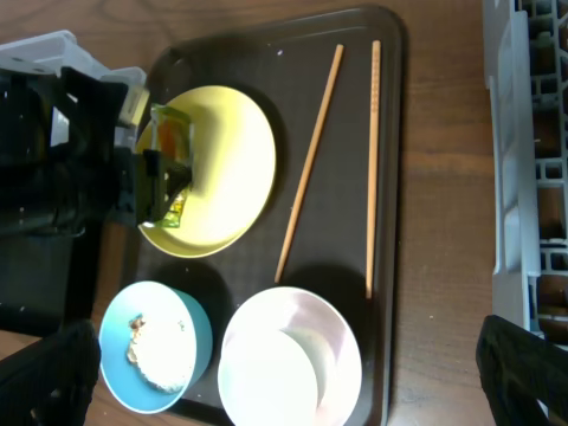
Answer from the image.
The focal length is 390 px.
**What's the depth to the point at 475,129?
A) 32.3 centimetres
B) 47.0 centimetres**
A

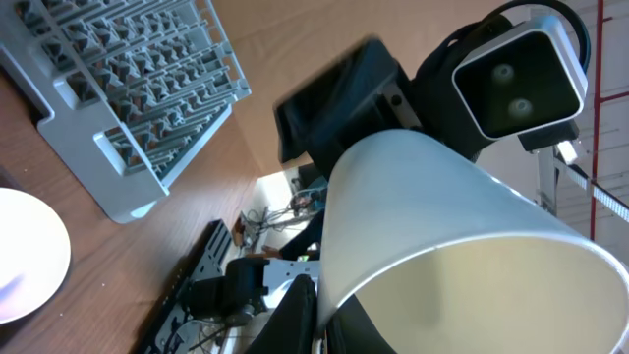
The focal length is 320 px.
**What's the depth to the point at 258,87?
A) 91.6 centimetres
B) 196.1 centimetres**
A

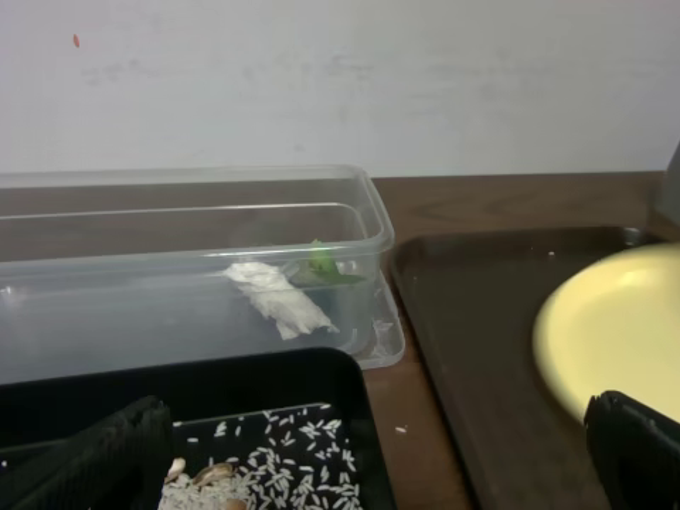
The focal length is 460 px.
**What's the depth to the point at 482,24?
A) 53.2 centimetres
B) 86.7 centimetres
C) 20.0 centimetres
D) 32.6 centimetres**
A

